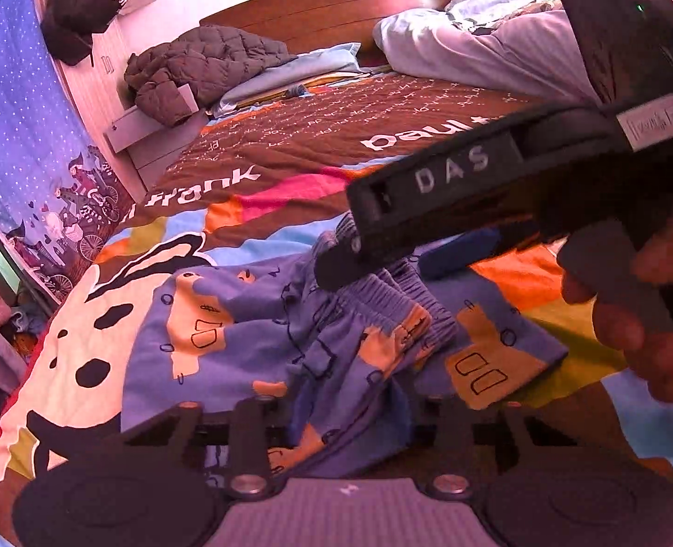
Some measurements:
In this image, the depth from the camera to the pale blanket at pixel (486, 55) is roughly 64 cm.
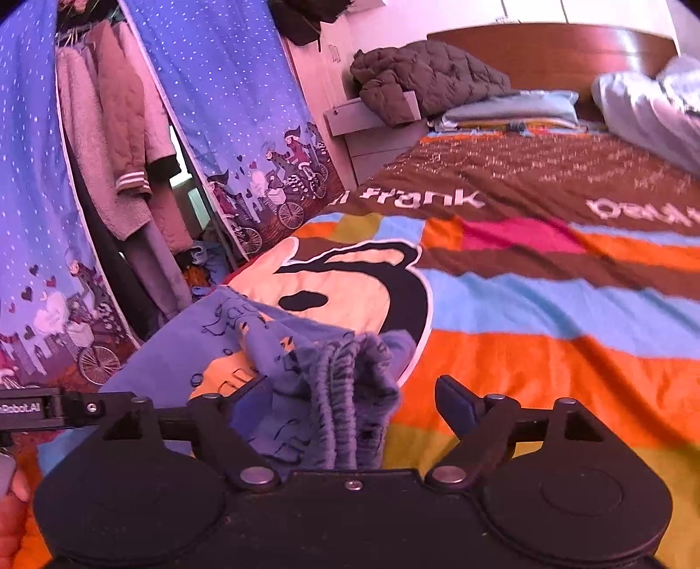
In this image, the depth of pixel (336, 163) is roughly 135 cm.
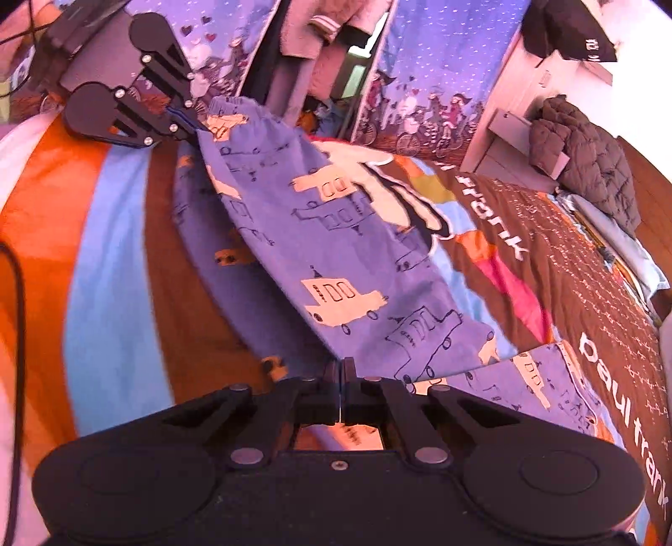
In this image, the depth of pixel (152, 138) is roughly 20 cm.
